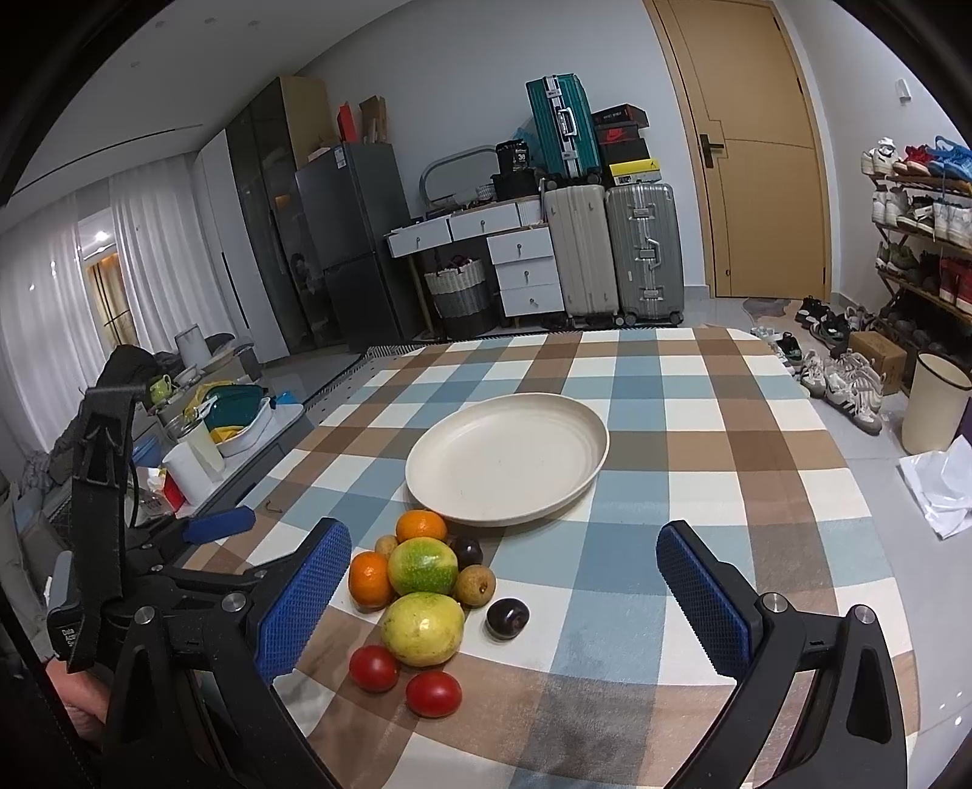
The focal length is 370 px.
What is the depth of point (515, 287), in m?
2.383
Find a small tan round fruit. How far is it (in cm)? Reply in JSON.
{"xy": [474, 590], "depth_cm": 24.1}
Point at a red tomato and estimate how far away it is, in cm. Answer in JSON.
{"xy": [433, 694], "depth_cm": 17.4}
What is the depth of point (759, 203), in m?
2.084
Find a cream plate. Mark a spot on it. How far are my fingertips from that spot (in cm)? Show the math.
Where the fingertips would meet: at (506, 522), depth ≈ 12.9 cm
Cream plate: at (511, 459), depth ≈ 39.5 cm
Ahead = object depth - fingertip depth = 39.5 - 12.9 = 26.6 cm
Right of the fingertips ≈ 0.7 cm
Down from the fingertips ≈ 0.5 cm
Total distance = √(ahead² + right² + down²) = √(26.6² + 0.7² + 0.5²) = 26.6 cm
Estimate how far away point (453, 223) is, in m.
2.271
